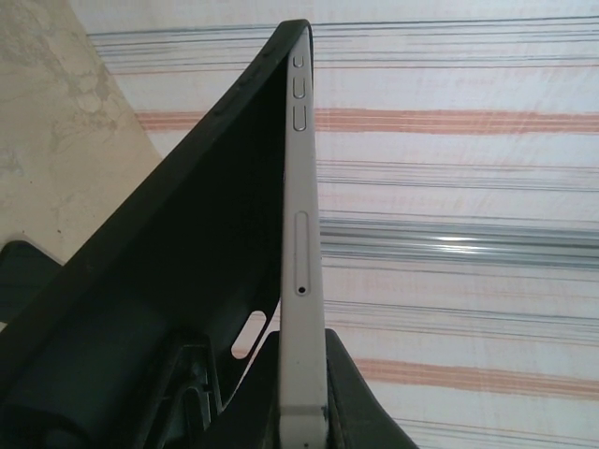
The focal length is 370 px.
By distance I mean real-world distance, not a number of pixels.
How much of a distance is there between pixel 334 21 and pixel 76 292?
412mm

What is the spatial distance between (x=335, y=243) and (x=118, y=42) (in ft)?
1.666

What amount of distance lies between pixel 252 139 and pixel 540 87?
1.533 feet

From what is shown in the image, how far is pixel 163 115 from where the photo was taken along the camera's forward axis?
0.548m

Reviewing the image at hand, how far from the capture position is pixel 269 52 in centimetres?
13.2

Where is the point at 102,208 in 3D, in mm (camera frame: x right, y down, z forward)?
(-258, -19, 485)

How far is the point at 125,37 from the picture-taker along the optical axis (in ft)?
1.450

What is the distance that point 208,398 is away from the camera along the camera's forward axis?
11.5cm

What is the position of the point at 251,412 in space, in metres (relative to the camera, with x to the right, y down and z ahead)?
(-0.007, 0.032, 0.061)

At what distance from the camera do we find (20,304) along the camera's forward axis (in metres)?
0.356

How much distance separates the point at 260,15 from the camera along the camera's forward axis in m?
0.403

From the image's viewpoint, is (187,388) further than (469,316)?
No

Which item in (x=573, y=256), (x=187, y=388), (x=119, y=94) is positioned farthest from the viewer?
(x=573, y=256)

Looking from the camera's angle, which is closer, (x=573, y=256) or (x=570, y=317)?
(x=570, y=317)

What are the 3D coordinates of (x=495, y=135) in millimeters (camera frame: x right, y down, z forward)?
(281, -122, 509)

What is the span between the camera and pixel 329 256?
754 millimetres

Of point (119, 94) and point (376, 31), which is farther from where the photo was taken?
point (119, 94)

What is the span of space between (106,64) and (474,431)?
2.519 ft

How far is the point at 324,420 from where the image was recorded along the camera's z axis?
0.204ft

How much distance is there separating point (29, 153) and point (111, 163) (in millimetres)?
132

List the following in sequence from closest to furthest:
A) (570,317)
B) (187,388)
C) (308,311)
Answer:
(308,311), (187,388), (570,317)

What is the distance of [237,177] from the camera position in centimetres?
11.9

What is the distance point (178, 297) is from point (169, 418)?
0.033 metres
